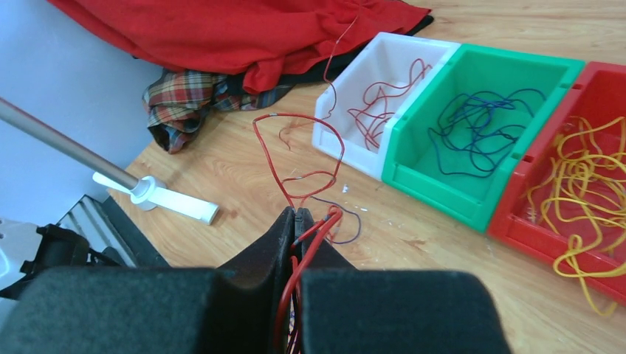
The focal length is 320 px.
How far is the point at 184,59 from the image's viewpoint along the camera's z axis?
0.547 meters

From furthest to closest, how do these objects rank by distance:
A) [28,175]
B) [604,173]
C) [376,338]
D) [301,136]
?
1. [28,175]
2. [301,136]
3. [604,173]
4. [376,338]

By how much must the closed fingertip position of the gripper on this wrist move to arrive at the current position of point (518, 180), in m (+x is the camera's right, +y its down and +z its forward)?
(0.178, -0.015, 0.111)

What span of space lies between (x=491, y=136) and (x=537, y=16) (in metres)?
0.228

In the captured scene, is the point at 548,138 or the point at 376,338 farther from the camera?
the point at 548,138

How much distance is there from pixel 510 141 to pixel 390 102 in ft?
0.557

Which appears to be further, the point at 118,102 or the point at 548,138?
the point at 118,102

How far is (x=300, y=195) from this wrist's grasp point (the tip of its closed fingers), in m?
0.294

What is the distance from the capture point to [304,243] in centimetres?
10.0

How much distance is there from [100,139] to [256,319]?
2.468ft

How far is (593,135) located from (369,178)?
23.1 centimetres

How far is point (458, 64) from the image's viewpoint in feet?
1.181

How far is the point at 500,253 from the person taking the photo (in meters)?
0.304

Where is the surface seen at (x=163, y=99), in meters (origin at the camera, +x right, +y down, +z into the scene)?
(-0.261, -0.136, 0.561)

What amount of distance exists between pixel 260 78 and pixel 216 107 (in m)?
0.114

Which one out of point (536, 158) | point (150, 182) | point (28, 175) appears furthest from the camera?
point (28, 175)

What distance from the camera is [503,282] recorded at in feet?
0.952

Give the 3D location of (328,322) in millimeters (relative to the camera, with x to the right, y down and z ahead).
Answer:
(2, 14, 31)

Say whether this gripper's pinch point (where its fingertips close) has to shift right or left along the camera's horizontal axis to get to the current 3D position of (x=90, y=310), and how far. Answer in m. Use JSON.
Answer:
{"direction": "left", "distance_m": 0.016}

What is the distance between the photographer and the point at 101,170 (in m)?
0.492

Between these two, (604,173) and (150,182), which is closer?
(604,173)

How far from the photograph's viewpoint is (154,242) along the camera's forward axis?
1.668 feet

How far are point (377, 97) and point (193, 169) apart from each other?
34.4 centimetres

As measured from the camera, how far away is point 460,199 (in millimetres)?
305

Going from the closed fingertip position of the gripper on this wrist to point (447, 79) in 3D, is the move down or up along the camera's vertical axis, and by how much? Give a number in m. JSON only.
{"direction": "up", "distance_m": 0.128}

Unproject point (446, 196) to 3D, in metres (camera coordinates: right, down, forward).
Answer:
(0.136, 0.021, 0.315)

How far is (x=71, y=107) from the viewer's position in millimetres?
608
